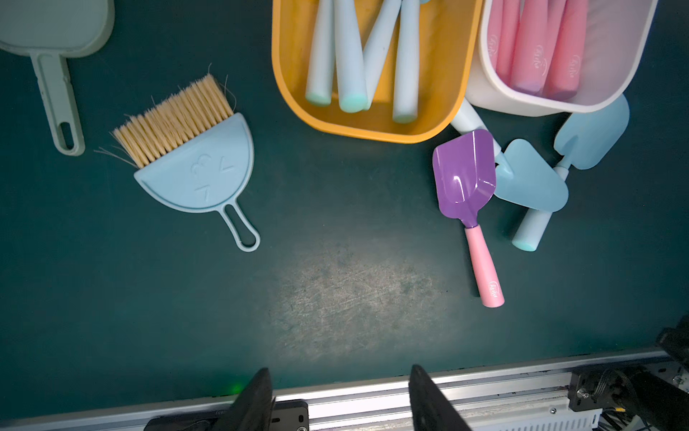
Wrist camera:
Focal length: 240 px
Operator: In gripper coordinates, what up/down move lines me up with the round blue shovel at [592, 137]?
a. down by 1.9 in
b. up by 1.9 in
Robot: b
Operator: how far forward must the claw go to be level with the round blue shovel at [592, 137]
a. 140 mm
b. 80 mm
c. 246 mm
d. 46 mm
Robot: c
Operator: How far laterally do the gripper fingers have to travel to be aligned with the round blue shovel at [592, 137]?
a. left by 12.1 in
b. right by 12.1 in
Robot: b
